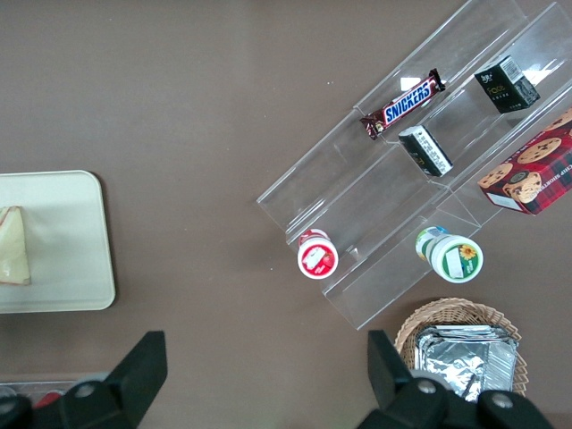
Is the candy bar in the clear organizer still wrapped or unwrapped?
The candy bar is still in its wrapper.
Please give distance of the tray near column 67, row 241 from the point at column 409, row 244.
59.3 cm.
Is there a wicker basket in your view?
Yes, there is.
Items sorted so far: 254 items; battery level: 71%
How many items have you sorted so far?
I have sorted 254 items so far.
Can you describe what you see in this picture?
A clear divided organizer holding a candy bar, small dark boxes and a cookie box sits on a grey-brown surface, with two small tubs, a wicker basket holding a foil-like silver item, a pale tray with a wrap-like food item, and dark gripper parts along the bottom edge.
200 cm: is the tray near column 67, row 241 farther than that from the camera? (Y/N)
N.
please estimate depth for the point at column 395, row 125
57.6 cm.
